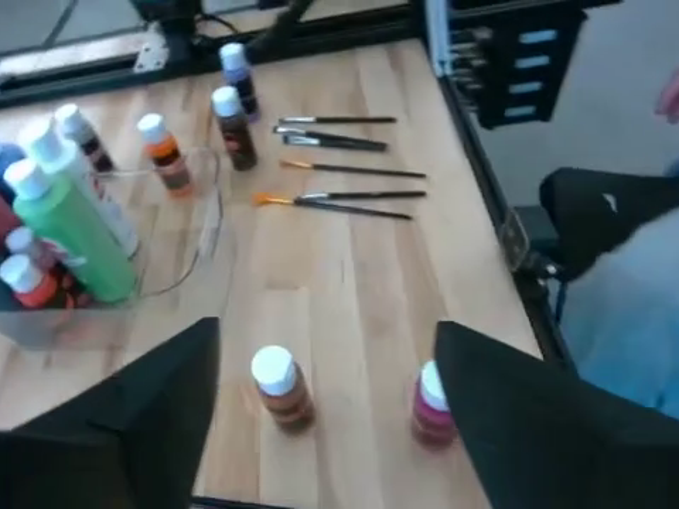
Would moving the white cap at (x=275, y=375) leftward in the camera view bring it horizontally closer to the green bottle at (x=51, y=205)?
A) no B) yes
Answer: B) yes
Looking through the camera, which side of the green bottle at (x=51, y=205) does the white cap at (x=275, y=375) sit on, left or right?
A) left B) right
Answer: B) right
